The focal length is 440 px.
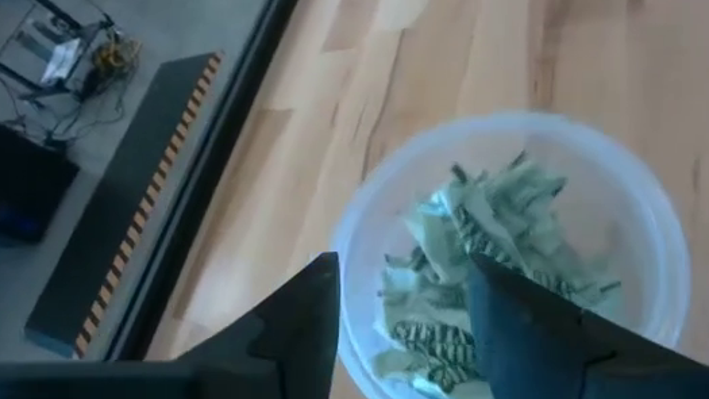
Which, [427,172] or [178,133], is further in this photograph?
[178,133]

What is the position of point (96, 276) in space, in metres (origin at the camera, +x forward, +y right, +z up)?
(1.793, -1.048, -0.313)

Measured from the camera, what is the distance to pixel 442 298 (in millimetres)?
137

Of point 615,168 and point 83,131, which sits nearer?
point 615,168

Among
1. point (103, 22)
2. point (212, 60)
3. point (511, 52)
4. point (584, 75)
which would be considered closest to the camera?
point (584, 75)

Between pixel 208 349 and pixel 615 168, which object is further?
pixel 615 168

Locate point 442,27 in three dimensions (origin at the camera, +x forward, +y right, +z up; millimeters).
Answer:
(305, 62, 121)

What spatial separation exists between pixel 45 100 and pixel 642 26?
10.594 ft

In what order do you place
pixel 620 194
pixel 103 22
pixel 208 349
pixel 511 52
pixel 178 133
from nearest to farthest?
pixel 208 349, pixel 620 194, pixel 511 52, pixel 178 133, pixel 103 22

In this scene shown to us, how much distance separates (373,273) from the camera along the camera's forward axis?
6.36 inches

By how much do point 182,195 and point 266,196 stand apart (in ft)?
0.23

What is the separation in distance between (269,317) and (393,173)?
9.9 centimetres

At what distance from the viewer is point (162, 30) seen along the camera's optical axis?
99.57 inches

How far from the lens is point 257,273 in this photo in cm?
28.5

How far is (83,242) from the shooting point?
194.9cm

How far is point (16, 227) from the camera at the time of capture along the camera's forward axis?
2.07 m

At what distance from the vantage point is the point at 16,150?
208.3 cm

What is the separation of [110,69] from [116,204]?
1108mm

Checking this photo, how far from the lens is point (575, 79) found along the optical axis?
237 millimetres

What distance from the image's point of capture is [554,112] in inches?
9.24

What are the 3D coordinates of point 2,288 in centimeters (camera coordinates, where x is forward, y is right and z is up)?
(211.9, -169.0, -42.8)

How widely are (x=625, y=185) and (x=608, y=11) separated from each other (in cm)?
17.7

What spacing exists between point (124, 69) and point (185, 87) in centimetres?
70.9
